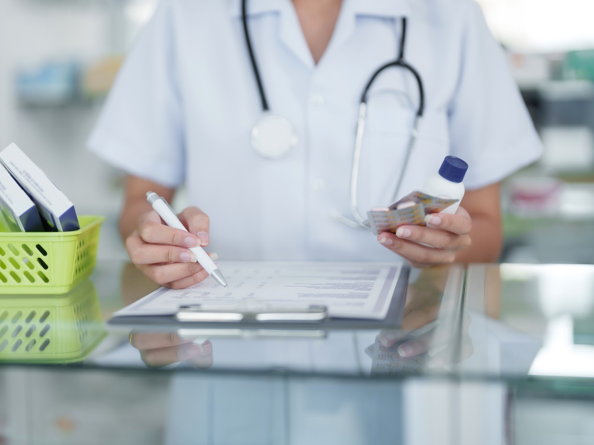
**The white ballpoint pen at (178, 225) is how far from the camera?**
about 93.7 centimeters

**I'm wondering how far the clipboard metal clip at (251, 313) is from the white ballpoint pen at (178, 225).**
about 22.0 centimeters

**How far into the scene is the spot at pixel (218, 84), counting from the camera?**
about 127.9 centimeters

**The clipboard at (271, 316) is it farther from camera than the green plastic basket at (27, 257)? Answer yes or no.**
no

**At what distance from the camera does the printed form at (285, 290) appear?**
about 83.5 centimeters

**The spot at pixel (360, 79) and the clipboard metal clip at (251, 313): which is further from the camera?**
the spot at pixel (360, 79)

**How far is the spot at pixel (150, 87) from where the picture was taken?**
about 132.9 centimeters

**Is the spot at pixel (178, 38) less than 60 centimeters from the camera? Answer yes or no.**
no

